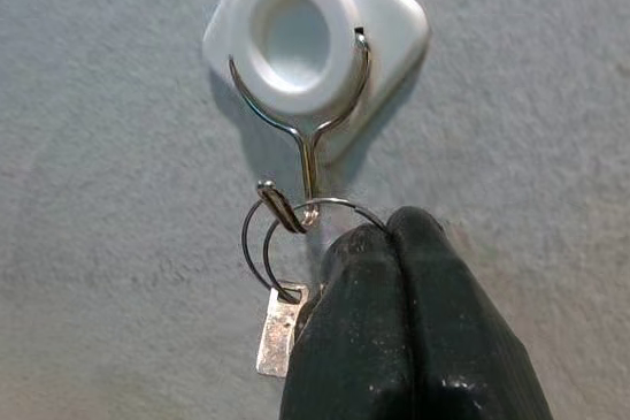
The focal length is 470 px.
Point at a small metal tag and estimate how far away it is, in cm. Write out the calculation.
Position in the image: (277, 340)
Edges: (273, 375), (291, 283)
Size in the image = sqrt((291 - 273)^2 + (375 - 283)^2) = 94 px
Actual size: about 2.5 cm
Distance from the camera = focal length * actual size / size in the image = 470 * 2.5 / 94 = 12.5 cm
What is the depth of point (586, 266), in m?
0.102
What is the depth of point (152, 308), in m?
0.163
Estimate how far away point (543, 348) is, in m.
0.114
